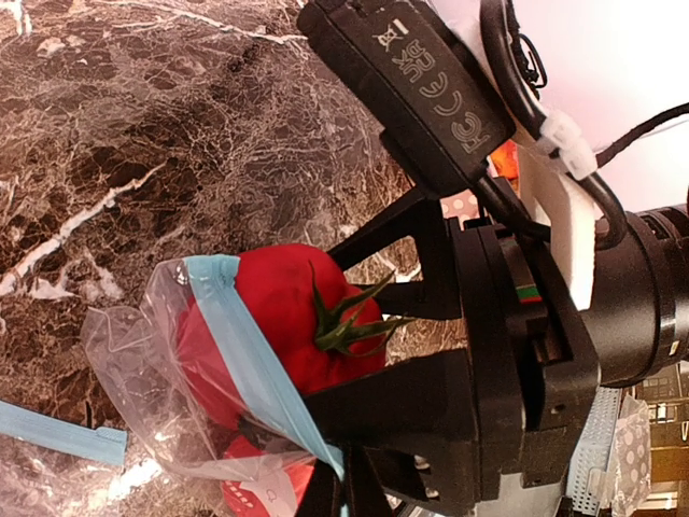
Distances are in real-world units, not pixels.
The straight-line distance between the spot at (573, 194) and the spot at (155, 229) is 17.3 cm.
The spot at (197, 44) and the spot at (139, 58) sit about 4.4 cm from each other.
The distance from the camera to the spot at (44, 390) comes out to 11.6 cm.
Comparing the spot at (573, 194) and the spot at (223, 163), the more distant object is the spot at (223, 163).
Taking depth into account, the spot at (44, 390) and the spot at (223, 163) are 15.1 cm apart.
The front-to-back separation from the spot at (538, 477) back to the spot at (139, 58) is 8.8 cm.
